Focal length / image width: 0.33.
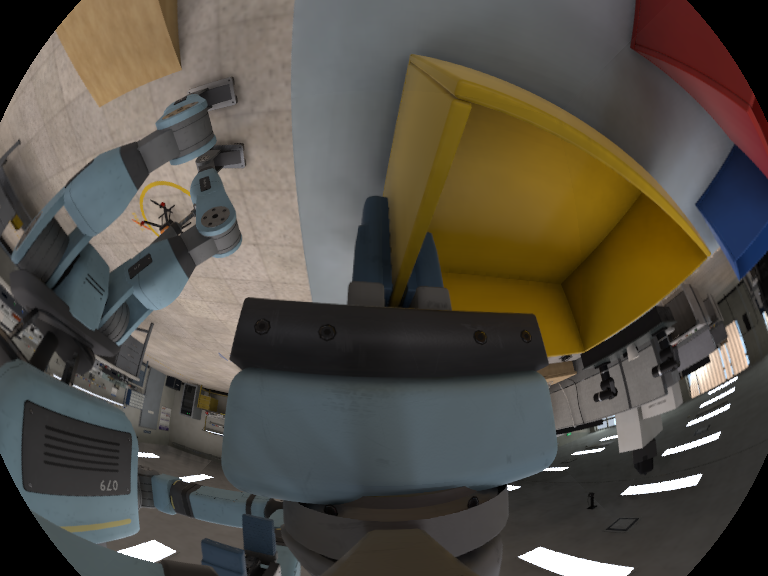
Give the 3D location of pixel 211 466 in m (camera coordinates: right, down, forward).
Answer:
(-5.153, 5.332, 4.916)

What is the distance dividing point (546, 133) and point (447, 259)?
4.56 inches

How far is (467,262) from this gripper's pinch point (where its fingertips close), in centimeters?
9.1

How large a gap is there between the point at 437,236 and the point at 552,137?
0.329ft

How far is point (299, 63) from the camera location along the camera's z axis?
0.257 ft

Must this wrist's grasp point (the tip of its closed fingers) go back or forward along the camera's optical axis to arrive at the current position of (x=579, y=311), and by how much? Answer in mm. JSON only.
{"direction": "forward", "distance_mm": 61}

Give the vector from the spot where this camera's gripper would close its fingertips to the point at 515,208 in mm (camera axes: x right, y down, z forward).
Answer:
(84, -20, 17)

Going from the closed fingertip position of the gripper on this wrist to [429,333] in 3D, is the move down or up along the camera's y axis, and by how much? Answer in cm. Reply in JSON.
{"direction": "down", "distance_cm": 4.4}

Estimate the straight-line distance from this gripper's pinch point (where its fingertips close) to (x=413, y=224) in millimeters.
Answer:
69

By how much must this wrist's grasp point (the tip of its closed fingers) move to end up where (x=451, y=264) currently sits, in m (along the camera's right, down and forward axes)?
(0.051, 0.013, 0.066)

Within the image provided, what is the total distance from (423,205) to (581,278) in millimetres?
224

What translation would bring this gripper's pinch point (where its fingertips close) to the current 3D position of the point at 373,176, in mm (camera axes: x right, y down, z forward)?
(-8, -33, 9)

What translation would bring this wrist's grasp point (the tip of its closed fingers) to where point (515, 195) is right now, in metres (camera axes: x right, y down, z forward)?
(0.080, -0.026, 0.008)

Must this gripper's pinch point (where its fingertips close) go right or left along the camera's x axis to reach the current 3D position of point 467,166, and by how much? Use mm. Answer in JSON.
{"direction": "right", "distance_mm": 44}

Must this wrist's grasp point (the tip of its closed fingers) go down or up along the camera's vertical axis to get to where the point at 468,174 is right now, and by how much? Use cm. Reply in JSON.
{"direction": "up", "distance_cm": 3.2}

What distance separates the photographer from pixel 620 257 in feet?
0.466

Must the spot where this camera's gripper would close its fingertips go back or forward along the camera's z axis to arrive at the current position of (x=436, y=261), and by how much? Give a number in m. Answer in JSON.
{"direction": "back", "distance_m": 0.036}

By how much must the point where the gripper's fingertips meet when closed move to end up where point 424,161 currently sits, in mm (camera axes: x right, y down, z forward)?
(8, 3, -75)

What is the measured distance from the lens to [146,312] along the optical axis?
0.490 m

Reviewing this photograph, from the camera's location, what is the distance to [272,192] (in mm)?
1087
